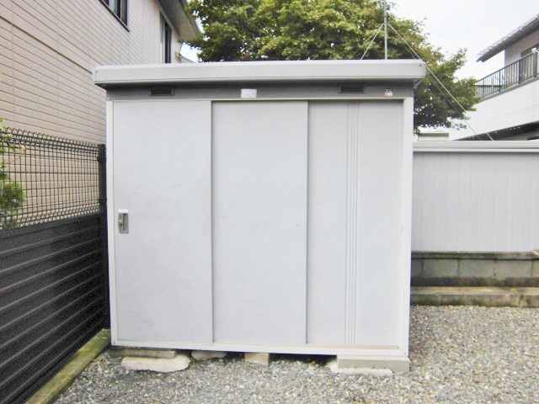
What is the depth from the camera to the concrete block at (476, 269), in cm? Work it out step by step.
Edges: (458, 268), (494, 268)
Actual size parallel to the image plane ≈ 40.0 cm
Apparent size = 494 - 458 = 36 px
Focal length ≈ 400 px
Depth = focal length · actual size / apparent size = 400 · 40.0 / 36 = 444.4 cm
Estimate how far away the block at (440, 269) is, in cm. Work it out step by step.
Edges: (422, 268), (457, 268)
Actual size parallel to the image plane ≈ 39.5 cm
Apparent size = 457 - 422 = 35 px
Depth = focal length · actual size / apparent size = 400 · 39.5 / 35 = 451.4 cm
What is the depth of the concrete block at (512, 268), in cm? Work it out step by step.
Edges: (494, 268), (532, 268)
Actual size parallel to the image plane ≈ 42.2 cm
Apparent size = 532 - 494 = 38 px
Depth = focal length · actual size / apparent size = 400 · 42.2 / 38 = 444.2 cm
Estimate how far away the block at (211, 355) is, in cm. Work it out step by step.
Edges: (191, 354), (227, 354)
Actual size parallel to the image plane ≈ 28.4 cm
Apparent size = 227 - 191 = 36 px
Depth = focal length · actual size / apparent size = 400 · 28.4 / 36 = 315.6 cm
